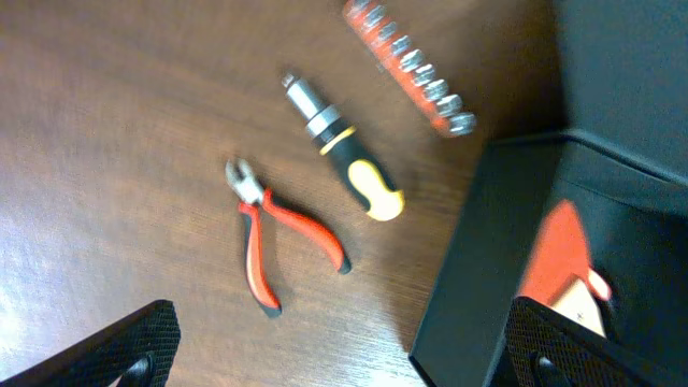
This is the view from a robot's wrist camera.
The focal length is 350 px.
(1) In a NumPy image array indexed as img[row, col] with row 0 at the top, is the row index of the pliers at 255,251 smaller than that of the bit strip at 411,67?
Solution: no
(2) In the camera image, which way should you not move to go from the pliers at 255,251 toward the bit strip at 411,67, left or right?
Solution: left
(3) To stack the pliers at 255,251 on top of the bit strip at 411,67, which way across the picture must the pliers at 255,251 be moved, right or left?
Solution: right
